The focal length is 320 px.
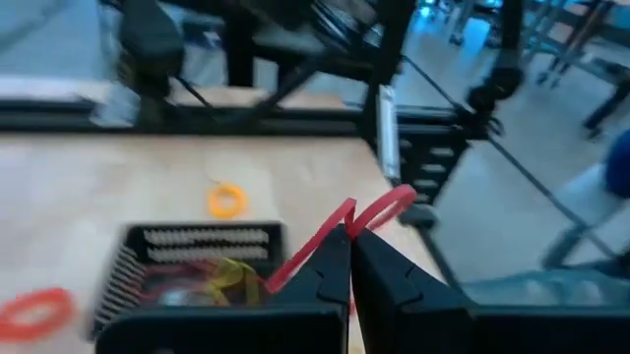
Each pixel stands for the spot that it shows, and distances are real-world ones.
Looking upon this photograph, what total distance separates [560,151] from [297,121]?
2722 millimetres

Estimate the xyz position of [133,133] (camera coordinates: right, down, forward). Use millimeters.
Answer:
(-287, -73, 493)

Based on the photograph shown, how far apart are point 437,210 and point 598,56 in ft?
9.378

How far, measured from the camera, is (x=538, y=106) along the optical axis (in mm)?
3136

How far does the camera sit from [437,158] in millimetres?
656

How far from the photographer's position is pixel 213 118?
0.533 m

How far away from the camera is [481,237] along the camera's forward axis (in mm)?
1627

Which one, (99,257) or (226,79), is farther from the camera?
(226,79)

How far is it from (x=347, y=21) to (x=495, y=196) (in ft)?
5.890

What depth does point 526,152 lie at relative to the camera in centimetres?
238.1

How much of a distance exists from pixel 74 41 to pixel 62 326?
3.063 meters

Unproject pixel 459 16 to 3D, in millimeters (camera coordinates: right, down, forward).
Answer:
(1849, -2142, 4123)

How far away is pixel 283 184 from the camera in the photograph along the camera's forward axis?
0.466 m

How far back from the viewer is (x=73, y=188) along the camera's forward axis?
395mm

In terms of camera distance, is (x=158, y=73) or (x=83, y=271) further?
(x=158, y=73)

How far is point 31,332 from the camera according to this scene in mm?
270

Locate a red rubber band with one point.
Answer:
(379, 208)

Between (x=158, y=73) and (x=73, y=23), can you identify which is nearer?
(x=158, y=73)
